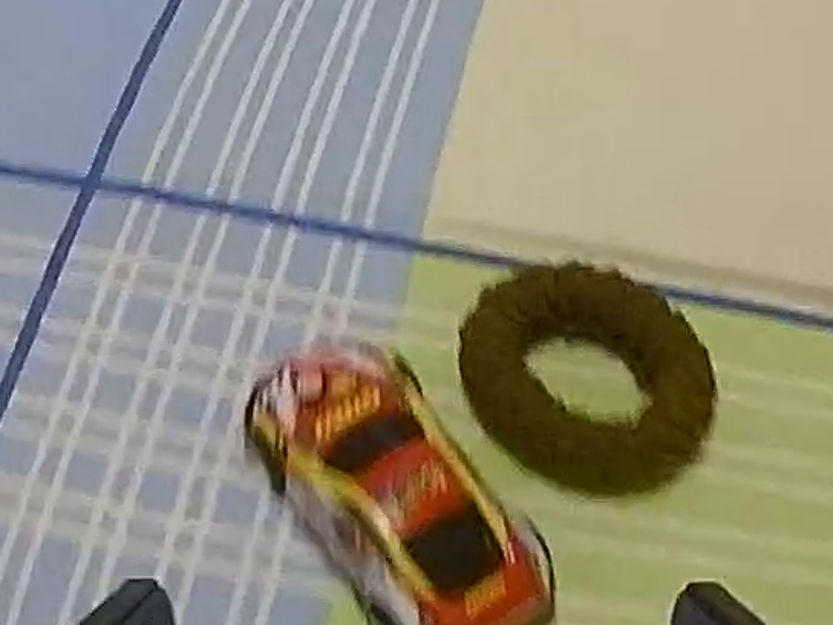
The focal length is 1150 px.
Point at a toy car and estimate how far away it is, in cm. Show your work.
Location: (446, 570)
Edges: (329, 555), (463, 458)
Size in the image = sqrt((463 - 329)^2 + (555 - 458)^2) = 165 px
Physical size ≈ 2.8 cm
Depth = focal length * physical size / size in the image = 1150 * 2.8 / 165 = 19.5 cm
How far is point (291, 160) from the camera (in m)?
0.24
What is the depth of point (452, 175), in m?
0.24
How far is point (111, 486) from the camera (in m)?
0.20
